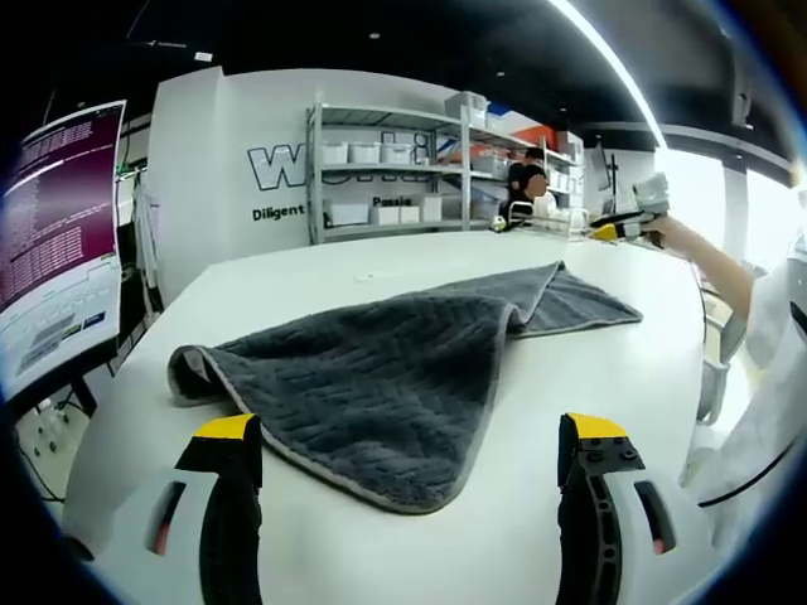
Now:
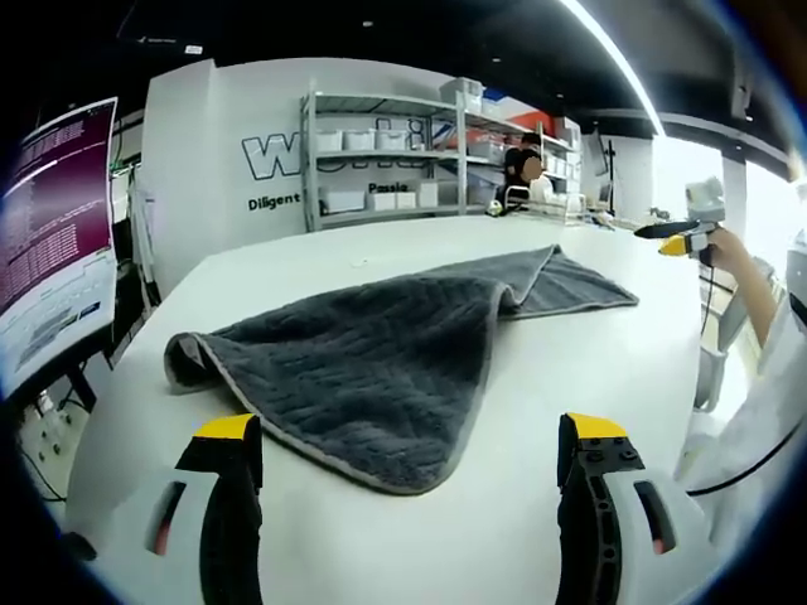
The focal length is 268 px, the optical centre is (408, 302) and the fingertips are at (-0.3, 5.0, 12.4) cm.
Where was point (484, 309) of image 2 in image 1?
[492, 329]
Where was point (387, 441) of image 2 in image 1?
[396, 461]
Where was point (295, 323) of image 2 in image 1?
[302, 339]
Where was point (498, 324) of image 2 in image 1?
[506, 344]
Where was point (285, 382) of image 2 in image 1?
[291, 398]
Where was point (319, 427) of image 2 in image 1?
[326, 446]
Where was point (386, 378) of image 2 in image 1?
[394, 398]
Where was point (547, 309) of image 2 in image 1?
[553, 327]
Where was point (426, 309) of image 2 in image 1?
[434, 328]
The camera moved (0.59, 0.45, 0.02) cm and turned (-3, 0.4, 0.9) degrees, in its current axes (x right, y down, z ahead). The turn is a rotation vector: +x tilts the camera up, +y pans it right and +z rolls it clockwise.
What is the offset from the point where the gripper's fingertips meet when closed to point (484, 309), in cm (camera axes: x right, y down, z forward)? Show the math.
Same point in image 1: (492, 329)
Lens distortion: small
Without the rotation = (492, 329) rotated by (3, -0.4, -0.9) degrees = (490, 314)
Parallax in x = 490 − 484 = 6 px, too small to triangulate
Depth ≈ 21.6 cm
Right of the camera ≈ 6.3 cm
Down from the camera ≈ 0.6 cm
Offset = (right, down, depth) − fingertips = (6.3, 0.6, 21.6) − (-0.3, 5.0, 12.4) = (6.6, -4.4, 9.2) cm
Would the fingertips close on that exact spot? no
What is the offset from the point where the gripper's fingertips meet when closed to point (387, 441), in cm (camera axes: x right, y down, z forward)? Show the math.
Same point in image 1: (396, 461)
Lens distortion: large, but it mostly cancels out here
Without the rotation = (396, 461) rotated by (3, -0.4, -0.9) degrees = (397, 443)
Parallax in x = 397 − 387 = 10 px
Pixels from centre = 397 − 408 = -11 px
Depth = (focal length × move right − pixels from centre × move ahead) ÷ parallax = (268 × 0.59 − (-11) × 0.02) ÷ 10 = (158.12 − (-0.22)) ÷ 10 = 158.34 ÷ 10 = 15.8 cm
Right of the camera ≈ -1.4 cm
Down from the camera ≈ 9.1 cm
Offset = (right, down, depth) − fingertips = (-1.4, 9.1, 15.8) − (-0.3, 5.0, 12.4) = (-1.1, 4.1, 3.4) cm
Would the fingertips close on that exact spot? no
